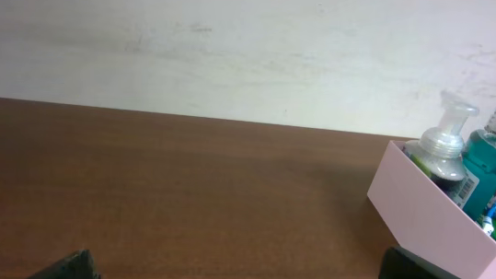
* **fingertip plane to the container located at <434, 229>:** 17.6 cm.
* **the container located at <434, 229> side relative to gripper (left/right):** Right.
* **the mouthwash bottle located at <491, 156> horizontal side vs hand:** Right.
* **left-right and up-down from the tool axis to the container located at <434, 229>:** Right by 20.3 cm; down by 13.2 cm.
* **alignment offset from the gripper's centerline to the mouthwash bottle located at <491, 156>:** Right by 26.7 cm; down by 6.5 cm.
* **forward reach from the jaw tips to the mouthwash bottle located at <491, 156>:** 21.4 cm.
